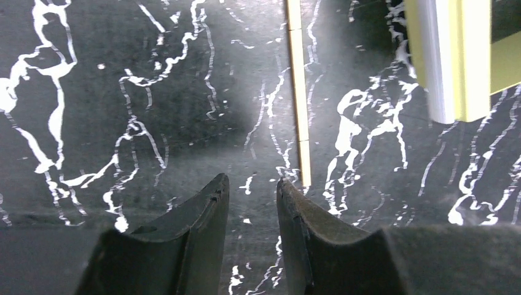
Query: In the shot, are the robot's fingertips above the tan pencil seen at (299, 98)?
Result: no
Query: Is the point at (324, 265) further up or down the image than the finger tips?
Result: down
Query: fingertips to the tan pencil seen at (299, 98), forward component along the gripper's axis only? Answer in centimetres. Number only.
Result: 5.8
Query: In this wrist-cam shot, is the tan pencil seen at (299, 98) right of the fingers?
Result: yes
